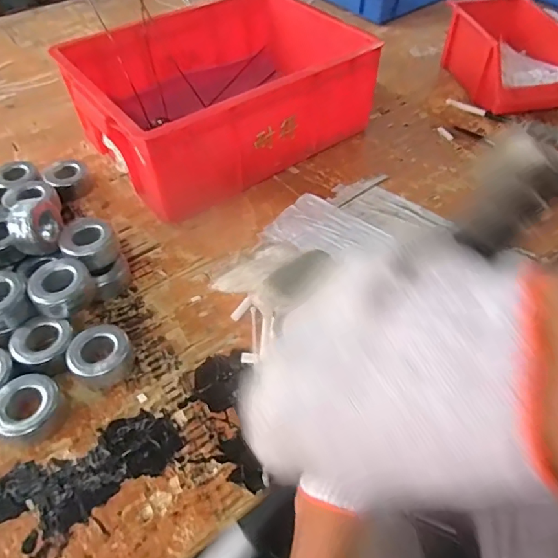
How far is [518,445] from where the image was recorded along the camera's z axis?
0.438 ft

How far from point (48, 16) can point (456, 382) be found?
1335mm

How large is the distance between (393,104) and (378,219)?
319mm

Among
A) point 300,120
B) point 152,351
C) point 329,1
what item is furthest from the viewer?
point 329,1

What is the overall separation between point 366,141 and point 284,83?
0.678 feet

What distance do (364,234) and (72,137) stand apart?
531mm

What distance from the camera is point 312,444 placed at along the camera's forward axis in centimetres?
16.1

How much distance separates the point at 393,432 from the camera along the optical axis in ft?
0.49

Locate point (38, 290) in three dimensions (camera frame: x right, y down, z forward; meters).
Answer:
(-0.256, 0.013, 0.508)

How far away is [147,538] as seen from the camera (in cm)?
41.1

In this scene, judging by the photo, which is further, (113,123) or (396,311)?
(113,123)

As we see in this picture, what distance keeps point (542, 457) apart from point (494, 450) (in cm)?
1.2

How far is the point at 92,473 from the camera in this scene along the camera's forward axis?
1.454ft

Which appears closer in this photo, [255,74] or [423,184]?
[423,184]

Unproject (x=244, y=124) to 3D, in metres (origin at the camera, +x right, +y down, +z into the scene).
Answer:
(-0.047, -0.210, 0.640)

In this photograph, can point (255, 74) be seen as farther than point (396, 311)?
Yes

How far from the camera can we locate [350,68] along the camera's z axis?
2.276ft

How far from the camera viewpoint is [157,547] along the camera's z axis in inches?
16.04

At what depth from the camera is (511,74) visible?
0.80m

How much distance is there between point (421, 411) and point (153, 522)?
14.03 inches

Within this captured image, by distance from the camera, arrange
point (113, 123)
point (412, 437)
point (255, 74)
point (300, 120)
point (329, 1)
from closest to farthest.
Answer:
point (412, 437) → point (113, 123) → point (300, 120) → point (255, 74) → point (329, 1)

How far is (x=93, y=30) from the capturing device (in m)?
1.11

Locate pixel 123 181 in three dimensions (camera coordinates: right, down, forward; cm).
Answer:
(-23.7, -14.9, 72.3)
